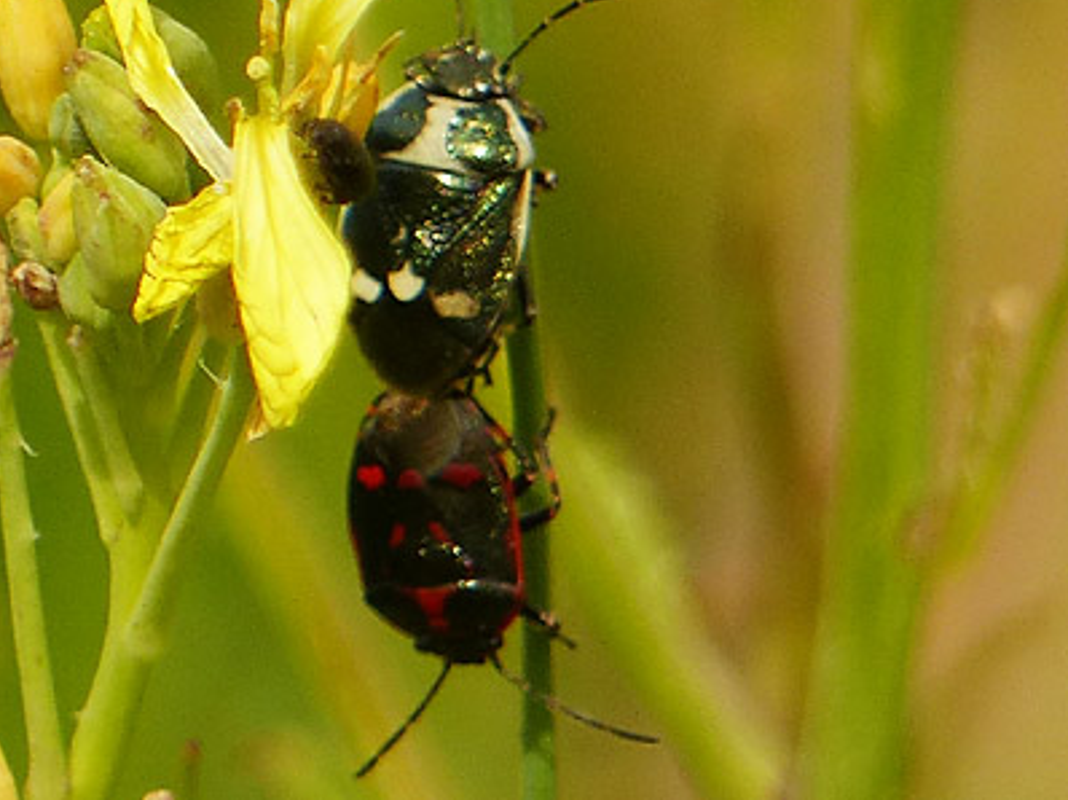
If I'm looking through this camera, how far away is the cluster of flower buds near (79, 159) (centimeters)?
6.1 cm
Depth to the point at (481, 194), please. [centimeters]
6.6 cm
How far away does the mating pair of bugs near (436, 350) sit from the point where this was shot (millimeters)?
67 mm
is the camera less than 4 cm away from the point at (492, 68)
no
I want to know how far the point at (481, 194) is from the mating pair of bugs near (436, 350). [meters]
0.003 m
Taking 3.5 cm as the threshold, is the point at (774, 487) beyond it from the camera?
yes
